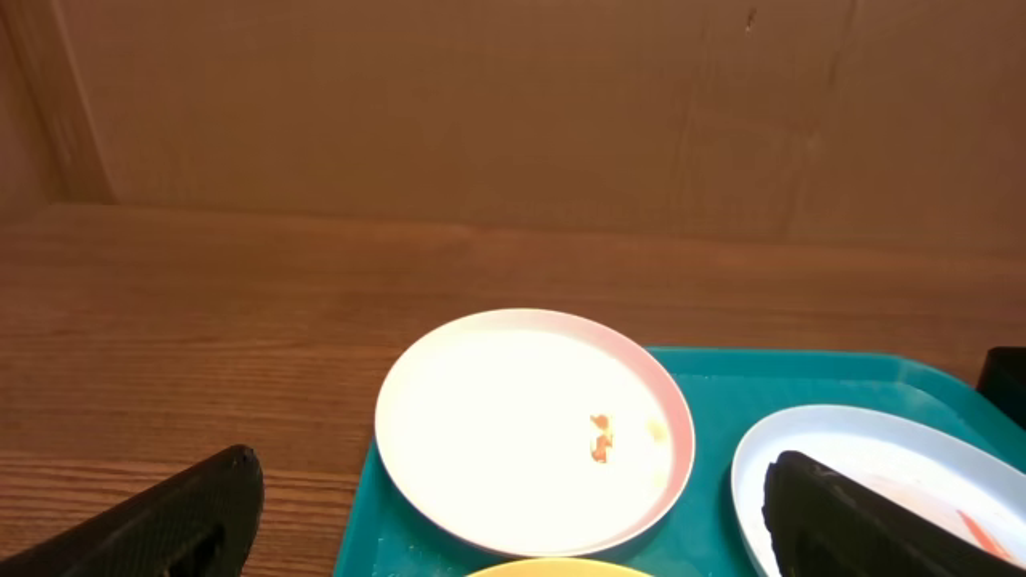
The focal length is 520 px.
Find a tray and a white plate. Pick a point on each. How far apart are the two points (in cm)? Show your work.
Tray: pixel (739, 383), depth ≈ 38.5 cm
White plate: pixel (500, 385), depth ≈ 35.2 cm
Offset across the image ≈ 17.6 cm
Depth offset = 38.5 − 35.2 = 3.3 cm
Straight-line distance = √(offset across the image² + depth offset²) = √(17.6² + 3.3²) = 17.9 cm
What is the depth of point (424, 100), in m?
0.56
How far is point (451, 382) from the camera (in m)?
0.34
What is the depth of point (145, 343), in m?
0.39
